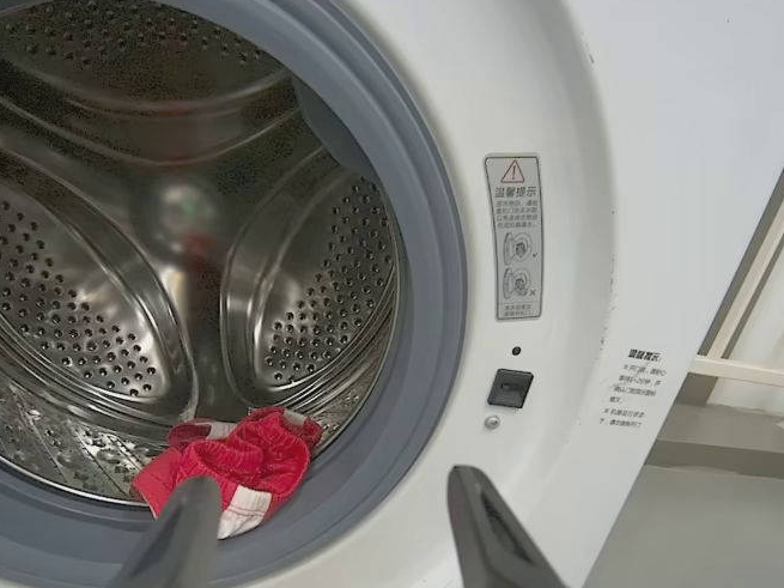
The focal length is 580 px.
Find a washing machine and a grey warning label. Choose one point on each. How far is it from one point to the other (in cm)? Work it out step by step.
Washing machine: at (40, 208), depth ~ 50.3 cm
Grey warning label: at (512, 170), depth ~ 25.3 cm
Offset in the image plane ~ 34.6 cm
Depth offset = 50.3 - 25.3 = 25.0 cm
Total distance = sqrt(offset in the image plane**2 + depth offset**2) = sqrt(34.6**2 + 25.0**2) = 42.7 cm
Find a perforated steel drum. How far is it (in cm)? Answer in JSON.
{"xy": [129, 250], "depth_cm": 54.1}
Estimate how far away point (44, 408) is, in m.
0.54
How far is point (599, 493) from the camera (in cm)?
32.6
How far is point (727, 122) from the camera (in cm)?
24.4
